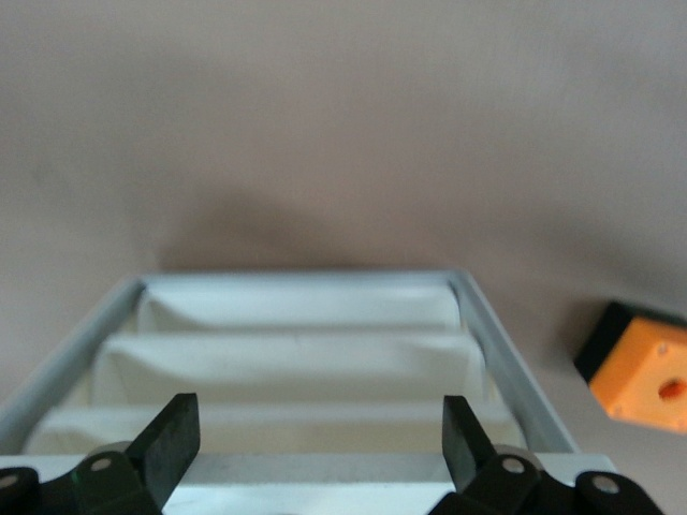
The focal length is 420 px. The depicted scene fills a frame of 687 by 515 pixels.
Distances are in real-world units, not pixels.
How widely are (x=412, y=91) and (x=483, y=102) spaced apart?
51 mm

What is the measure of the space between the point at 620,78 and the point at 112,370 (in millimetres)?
400

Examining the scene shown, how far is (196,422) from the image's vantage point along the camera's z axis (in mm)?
151

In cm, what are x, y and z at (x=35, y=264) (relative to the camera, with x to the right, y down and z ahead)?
(-26.9, 0.2, 35.7)

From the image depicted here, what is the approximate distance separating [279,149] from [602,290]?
0.970ft

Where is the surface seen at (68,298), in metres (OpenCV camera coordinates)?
(-0.251, 0.033, 0.371)

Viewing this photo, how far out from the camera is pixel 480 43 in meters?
0.279

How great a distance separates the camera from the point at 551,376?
397 mm

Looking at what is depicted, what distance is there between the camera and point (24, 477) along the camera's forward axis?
0.320 feet

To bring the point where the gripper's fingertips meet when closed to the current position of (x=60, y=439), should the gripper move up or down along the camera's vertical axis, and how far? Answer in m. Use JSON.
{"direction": "down", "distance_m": 0.029}

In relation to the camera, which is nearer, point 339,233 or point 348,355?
point 348,355

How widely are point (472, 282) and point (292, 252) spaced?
0.151 meters

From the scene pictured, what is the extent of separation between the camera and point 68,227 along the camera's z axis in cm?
34.2

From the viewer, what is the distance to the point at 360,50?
0.927 ft

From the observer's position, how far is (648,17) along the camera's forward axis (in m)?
0.271

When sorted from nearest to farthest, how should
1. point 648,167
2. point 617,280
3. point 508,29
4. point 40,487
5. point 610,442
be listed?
point 40,487 → point 508,29 → point 648,167 → point 617,280 → point 610,442

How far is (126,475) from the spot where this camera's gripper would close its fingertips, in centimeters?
7.9

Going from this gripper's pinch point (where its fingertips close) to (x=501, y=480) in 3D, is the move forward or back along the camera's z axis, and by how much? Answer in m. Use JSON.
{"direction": "back", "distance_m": 0.064}

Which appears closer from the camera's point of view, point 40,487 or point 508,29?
point 40,487

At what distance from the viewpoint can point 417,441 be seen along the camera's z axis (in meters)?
0.220

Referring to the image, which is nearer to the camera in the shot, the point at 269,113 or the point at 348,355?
the point at 348,355

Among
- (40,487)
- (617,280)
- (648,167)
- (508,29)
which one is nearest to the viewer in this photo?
(40,487)

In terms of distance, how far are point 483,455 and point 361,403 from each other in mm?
186

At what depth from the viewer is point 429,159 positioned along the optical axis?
31.3 cm

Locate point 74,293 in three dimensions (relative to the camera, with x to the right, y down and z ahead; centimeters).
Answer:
(-24.4, 2.8, 36.9)

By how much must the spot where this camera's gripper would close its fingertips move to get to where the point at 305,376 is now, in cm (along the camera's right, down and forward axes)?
(-1.8, 1.6, 12.0)

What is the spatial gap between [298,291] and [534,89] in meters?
0.228
